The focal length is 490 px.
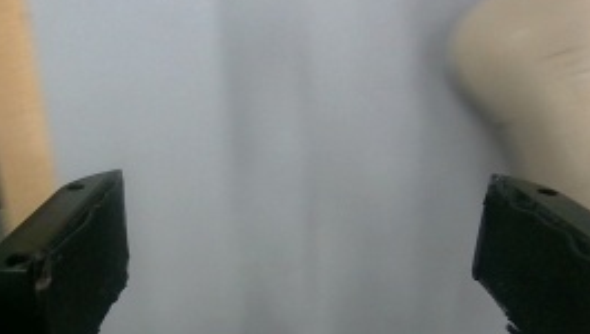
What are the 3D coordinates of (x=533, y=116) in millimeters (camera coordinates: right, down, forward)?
(67, -14, 144)

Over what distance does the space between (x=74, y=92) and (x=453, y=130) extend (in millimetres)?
131

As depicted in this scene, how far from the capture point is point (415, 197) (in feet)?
0.581

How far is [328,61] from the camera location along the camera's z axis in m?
0.164

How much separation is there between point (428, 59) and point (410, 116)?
2.0 centimetres

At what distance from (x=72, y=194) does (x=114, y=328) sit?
0.119 meters

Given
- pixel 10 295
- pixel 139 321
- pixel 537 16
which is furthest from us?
pixel 139 321

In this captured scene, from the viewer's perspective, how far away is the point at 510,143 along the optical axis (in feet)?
0.510

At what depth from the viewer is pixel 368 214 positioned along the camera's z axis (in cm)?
17.8

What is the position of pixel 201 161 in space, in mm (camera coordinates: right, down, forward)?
(-33, -2, 170)

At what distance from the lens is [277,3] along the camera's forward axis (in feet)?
0.521

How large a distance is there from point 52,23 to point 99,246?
4.19 inches

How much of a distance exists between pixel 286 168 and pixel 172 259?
0.181 feet

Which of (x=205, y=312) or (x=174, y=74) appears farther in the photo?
(x=205, y=312)

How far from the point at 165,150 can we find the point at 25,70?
5.7cm

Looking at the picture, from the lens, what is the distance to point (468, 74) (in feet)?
0.488

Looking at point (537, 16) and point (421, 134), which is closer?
point (537, 16)

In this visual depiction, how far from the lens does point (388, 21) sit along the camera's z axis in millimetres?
162

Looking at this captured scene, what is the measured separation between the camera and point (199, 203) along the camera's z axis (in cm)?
17.4

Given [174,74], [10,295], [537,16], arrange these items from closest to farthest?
[10,295] → [537,16] → [174,74]

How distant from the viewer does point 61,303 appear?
0.068m

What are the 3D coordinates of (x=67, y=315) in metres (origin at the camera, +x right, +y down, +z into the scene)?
(-0.034, 0.022, 0.070)

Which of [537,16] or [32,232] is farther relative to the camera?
[537,16]
